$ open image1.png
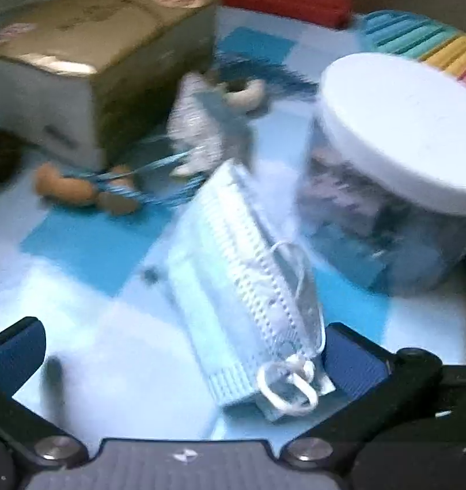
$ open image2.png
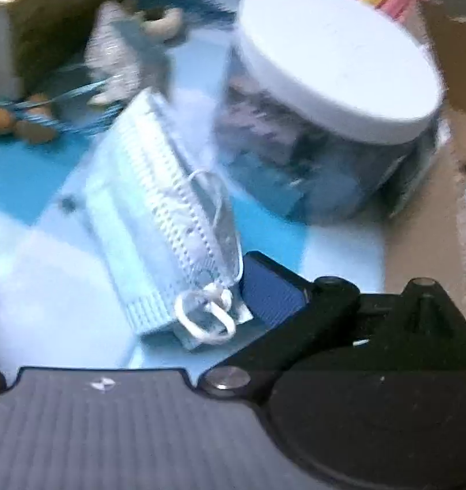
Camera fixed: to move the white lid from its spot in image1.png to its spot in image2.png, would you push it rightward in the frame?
no
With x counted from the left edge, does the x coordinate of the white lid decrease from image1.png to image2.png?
yes
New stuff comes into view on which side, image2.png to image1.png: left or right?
left
